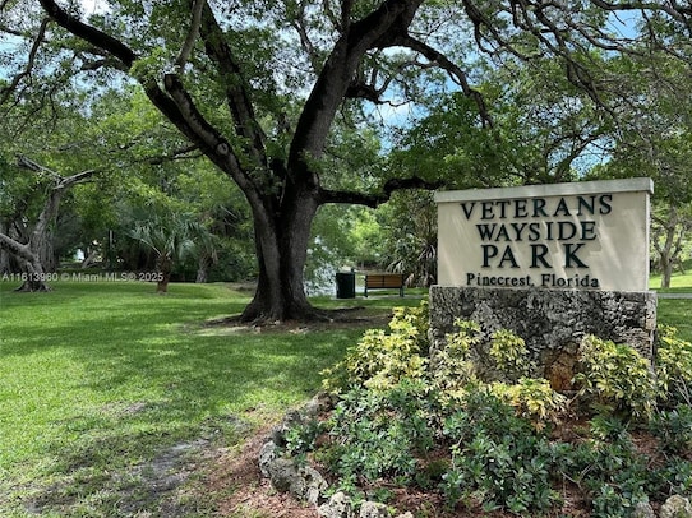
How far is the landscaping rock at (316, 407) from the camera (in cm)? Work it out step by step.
Opposite edges: (306, 417), (331, 396)
Real size ≈ 26.6 cm
Size in the image = √((331 - 306)² + (417 - 396)²) = 33 px
Focal length ≈ 540 px
Distance = focal length · real size / size in the image = 540 · 26.6 / 33 = 435.3 cm
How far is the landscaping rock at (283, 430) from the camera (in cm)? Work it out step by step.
Opposite edges: (297, 411), (275, 445)
Real size ≈ 28.6 cm
Size in the image = √((297 - 275)² + (445 - 411)²) = 40 px
Distance = focal length · real size / size in the image = 540 · 28.6 / 40 = 386.1 cm
